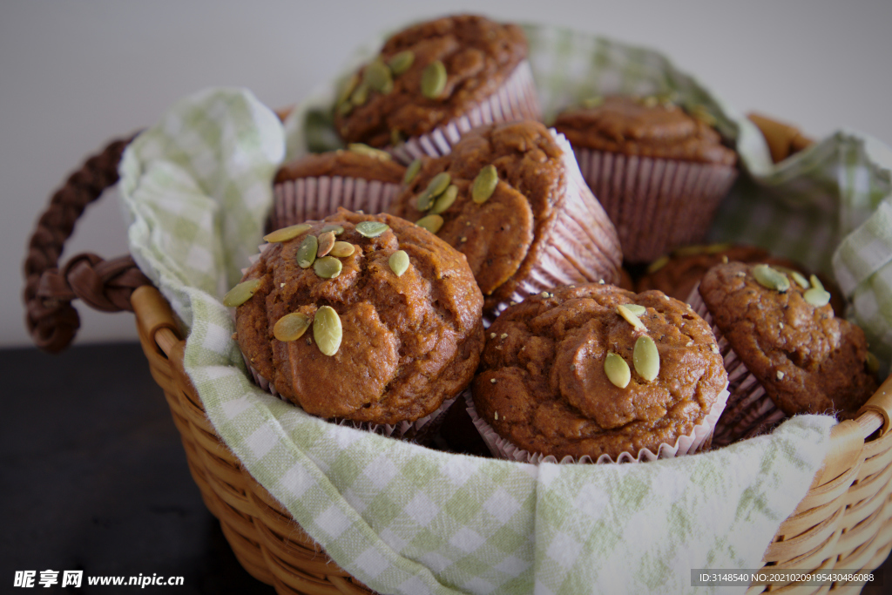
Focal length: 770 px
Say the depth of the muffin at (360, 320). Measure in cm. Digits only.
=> 21.2
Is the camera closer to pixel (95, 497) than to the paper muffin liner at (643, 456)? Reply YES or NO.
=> NO
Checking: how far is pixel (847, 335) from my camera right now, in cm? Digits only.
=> 25.0
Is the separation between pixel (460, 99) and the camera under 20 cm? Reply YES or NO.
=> NO
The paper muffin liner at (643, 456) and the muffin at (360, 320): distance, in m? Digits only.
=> 0.085
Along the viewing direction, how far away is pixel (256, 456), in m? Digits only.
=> 0.198
